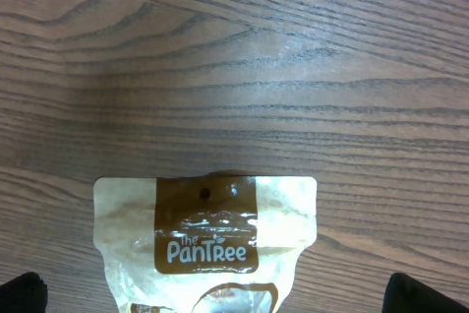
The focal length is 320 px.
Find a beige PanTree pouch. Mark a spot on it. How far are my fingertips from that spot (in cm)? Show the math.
Where the fingertips would meet: pixel (206, 291), depth ≈ 9.5 cm
Beige PanTree pouch: pixel (203, 237), depth ≈ 21.5 cm
Ahead = object depth − fingertip depth = 21.5 − 9.5 = 12.0 cm
Right of the fingertips ≈ -0.4 cm
Down from the fingertips ≈ 0.6 cm
Distance = √(ahead² + right² + down²) = √(12.0² + (-0.4)² + 0.6²) = 12.0 cm
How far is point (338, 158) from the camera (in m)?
0.222
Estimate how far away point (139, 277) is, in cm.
22.4
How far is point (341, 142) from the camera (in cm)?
21.8
